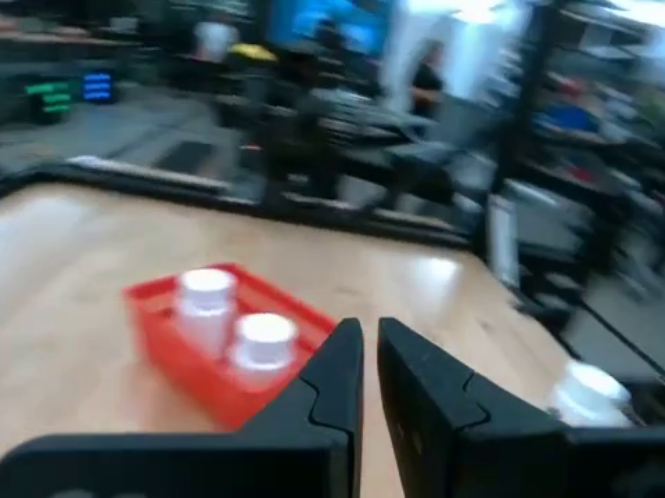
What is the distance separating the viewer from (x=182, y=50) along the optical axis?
14.432ft

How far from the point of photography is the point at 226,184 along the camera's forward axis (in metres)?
0.78

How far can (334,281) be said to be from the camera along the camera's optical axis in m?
0.56

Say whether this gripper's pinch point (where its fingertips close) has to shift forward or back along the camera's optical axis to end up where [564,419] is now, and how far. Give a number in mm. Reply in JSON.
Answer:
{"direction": "forward", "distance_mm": 229}

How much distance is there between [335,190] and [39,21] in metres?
4.11

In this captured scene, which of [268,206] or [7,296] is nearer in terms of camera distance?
[7,296]

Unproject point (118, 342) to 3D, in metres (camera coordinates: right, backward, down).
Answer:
(-0.179, -0.369, 0.078)

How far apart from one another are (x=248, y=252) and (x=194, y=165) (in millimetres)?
2816

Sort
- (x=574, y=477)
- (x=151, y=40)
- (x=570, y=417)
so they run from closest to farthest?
(x=574, y=477) → (x=570, y=417) → (x=151, y=40)

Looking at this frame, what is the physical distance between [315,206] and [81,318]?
0.44m

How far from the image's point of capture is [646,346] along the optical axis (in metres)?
2.32

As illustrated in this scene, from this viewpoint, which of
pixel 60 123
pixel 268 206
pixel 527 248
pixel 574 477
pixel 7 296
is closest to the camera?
pixel 574 477

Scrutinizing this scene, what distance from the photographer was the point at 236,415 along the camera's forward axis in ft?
0.99

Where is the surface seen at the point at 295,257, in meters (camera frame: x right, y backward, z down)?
(-0.050, -0.604, 0.012)

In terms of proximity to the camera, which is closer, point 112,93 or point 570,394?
point 570,394

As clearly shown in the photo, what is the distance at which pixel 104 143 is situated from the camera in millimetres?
3349

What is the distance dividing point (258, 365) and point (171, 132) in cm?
402.2

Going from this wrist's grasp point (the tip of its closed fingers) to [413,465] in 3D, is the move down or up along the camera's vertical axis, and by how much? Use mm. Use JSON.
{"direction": "down", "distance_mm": 18}

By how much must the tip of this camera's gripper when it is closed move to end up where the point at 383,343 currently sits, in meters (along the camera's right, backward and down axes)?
(0.003, 0.011, 0.000)

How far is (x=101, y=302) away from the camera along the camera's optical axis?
1.375ft

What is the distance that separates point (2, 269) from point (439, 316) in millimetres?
469

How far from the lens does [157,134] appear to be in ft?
12.48

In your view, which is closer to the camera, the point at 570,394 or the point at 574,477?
the point at 574,477

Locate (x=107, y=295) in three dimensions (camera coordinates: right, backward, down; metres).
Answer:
(-0.219, -0.431, 0.045)

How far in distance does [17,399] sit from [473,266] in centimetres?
61.0

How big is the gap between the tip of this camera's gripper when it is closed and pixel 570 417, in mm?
301

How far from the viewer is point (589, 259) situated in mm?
811
